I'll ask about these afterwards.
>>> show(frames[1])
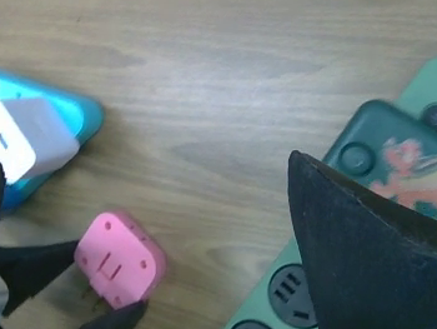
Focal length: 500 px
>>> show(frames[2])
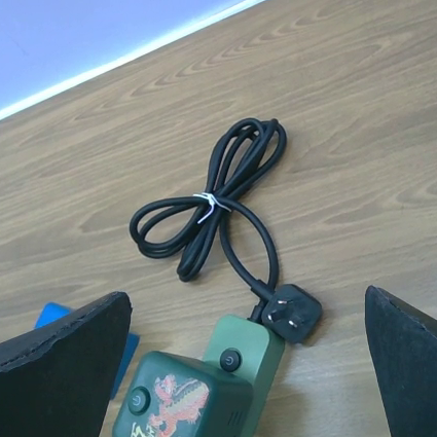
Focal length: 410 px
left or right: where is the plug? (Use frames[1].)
left
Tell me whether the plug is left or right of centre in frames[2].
right
